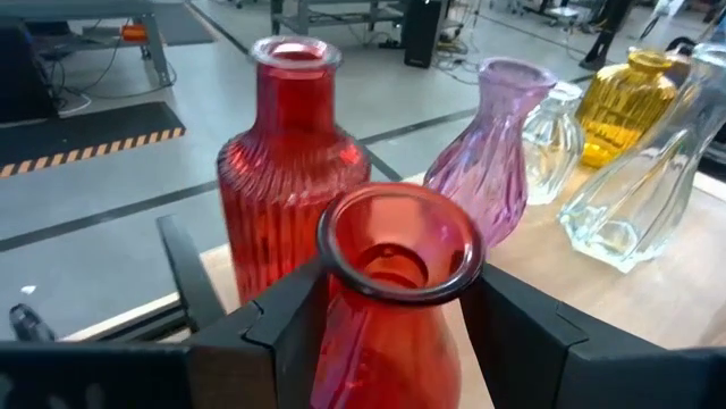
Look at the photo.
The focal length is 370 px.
Q1. Tell me the sideways offset of the red vase at column 290, row 163 relative to the end effector.
Options: right by 1.4 in | left by 1.4 in
A1. left by 1.4 in

Q2. sideways offset the pink vase at column 474, row 174 vs gripper
Options: left by 1.8 in | right by 1.8 in
A2. right by 1.8 in

Q3. What advance is still needed to bring the fingertips level with the red vase at column 290, row 163?
A3. 1.0 in

Q4. In the eye-in-hand camera, how far vertically is the red vase at column 290, row 163 from the gripper's approach line?
Options: up by 1.1 in | down by 1.1 in
A4. up by 1.1 in

Q5. How far must the end effector move forward until its tips are level with the pink vase at column 474, row 174?
Options: 3.6 in | 1.8 in
A5. 3.6 in

